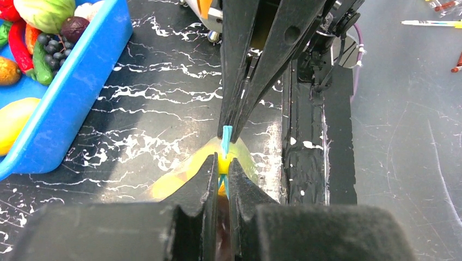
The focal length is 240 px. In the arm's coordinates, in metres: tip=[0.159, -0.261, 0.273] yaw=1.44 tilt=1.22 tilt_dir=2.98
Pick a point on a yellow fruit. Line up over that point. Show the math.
Yellow fruit: at (16, 111)
Where the gripper would land: (214, 196)
Error right in the picture: about -0.323 m
Error up in the picture: about 0.127 m
Picture right, in the arm's axes = (cos(yaw), sin(yaw)) = (cos(1.44), sin(1.44)) = (0.130, 0.991)
Picture up, in the arm's axes = (-sin(yaw), cos(yaw)) = (-0.991, 0.130)
Move = error right * picture right + error up * picture up = -0.323 * (0.130, 0.991) + 0.127 * (-0.991, 0.130) = (-0.168, -0.304) m
New position = tip + move = (0.159, -0.261) + (-0.168, -0.304) = (-0.009, -0.565) m
Distance to move = sqrt((-0.168)^2 + (-0.304)^2) = 0.347 m
Lined up already (within 0.02 m)? 0.347 >= 0.02, so no
